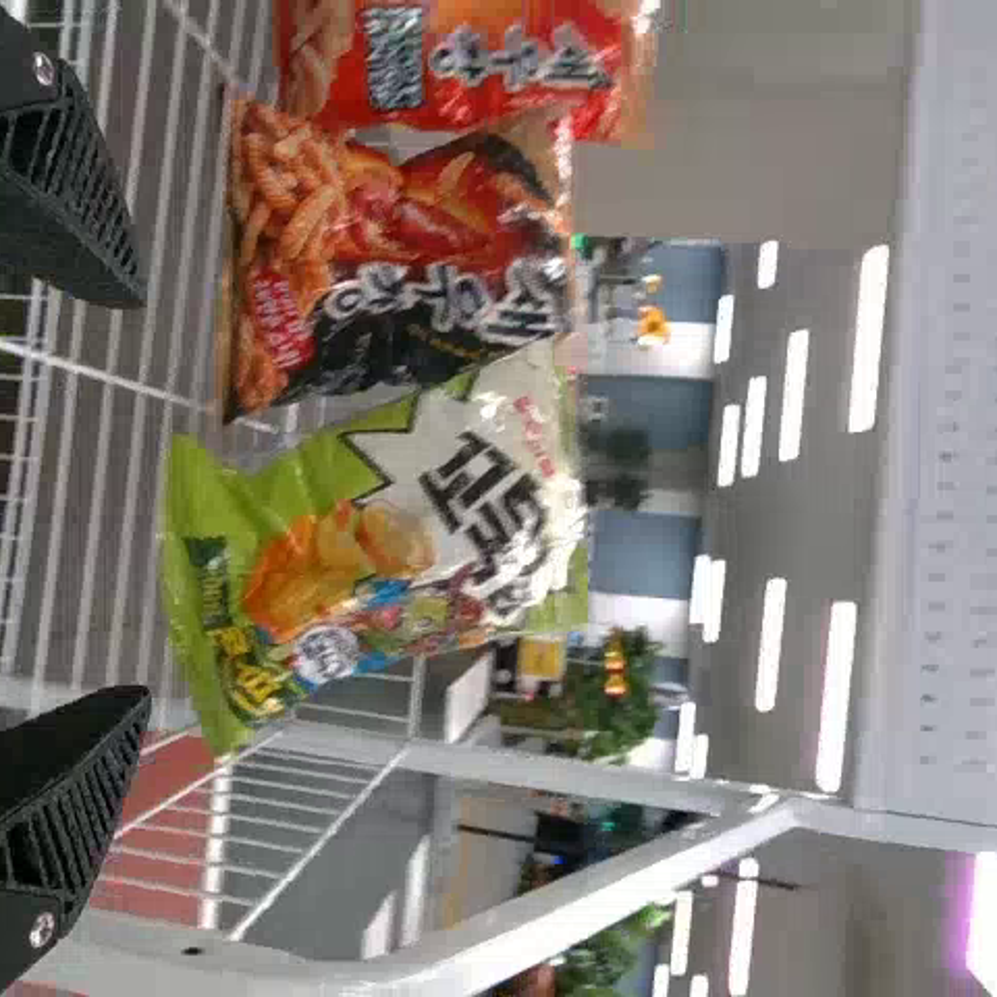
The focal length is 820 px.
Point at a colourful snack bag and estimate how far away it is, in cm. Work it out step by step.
Pixel: (435, 63)
Endpoints: (281, 70), (649, 70)
Apparent span = 649 - 281 = 368 px
Real span: about 20.2 cm
Depth = focal length * real span / apparent span = 820 * 20.2 / 368 = 45.0 cm
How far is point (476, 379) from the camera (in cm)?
41.9
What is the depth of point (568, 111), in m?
0.448
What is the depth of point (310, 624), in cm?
37.9
